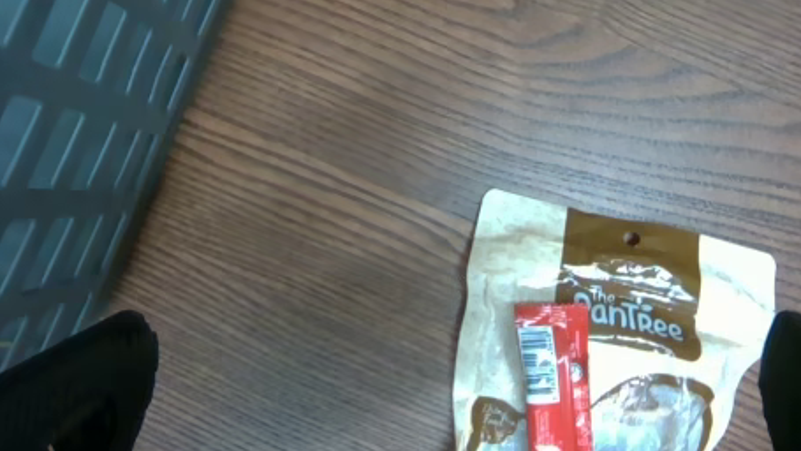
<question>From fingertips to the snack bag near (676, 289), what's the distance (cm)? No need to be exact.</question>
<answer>22 cm.</answer>
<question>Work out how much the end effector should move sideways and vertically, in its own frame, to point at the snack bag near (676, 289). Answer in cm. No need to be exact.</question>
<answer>Right by 11 cm / down by 11 cm.</answer>
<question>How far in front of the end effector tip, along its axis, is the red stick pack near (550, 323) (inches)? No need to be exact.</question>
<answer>5 in.</answer>
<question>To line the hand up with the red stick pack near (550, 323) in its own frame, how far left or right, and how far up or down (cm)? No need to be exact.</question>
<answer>Right by 5 cm / down by 12 cm.</answer>
